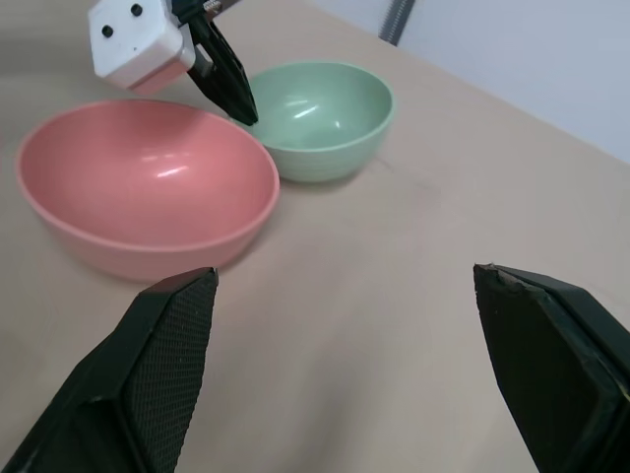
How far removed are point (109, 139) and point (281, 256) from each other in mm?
141

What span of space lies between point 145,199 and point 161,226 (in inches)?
1.04

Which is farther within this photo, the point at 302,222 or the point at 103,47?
the point at 302,222

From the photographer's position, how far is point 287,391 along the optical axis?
0.654 feet

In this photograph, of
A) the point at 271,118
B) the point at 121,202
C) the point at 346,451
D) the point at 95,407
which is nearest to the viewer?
the point at 95,407

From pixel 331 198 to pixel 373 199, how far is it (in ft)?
0.130

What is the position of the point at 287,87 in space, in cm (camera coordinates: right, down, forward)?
(-2.1, -13.9, 36.2)

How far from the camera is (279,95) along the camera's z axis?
360mm

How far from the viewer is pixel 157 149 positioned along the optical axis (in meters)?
0.282

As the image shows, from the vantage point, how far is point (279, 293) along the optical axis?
0.789 feet

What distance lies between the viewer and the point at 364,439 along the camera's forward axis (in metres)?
0.194

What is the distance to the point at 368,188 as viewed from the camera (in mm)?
341

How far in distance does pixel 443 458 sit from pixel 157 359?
184 mm

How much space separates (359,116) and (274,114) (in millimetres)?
79

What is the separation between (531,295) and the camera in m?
0.073

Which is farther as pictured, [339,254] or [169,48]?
[339,254]

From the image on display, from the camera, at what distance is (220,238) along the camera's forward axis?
0.206 meters

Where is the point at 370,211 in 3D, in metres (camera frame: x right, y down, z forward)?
(0.050, -0.020, 0.319)

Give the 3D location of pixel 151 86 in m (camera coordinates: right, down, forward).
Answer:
(-0.094, -0.089, 0.228)

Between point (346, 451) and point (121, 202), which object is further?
point (121, 202)

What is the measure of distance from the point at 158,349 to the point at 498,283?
0.070 metres

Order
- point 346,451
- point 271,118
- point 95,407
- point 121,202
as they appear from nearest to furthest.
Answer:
point 95,407 → point 346,451 → point 121,202 → point 271,118

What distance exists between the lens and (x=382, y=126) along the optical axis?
0.297m
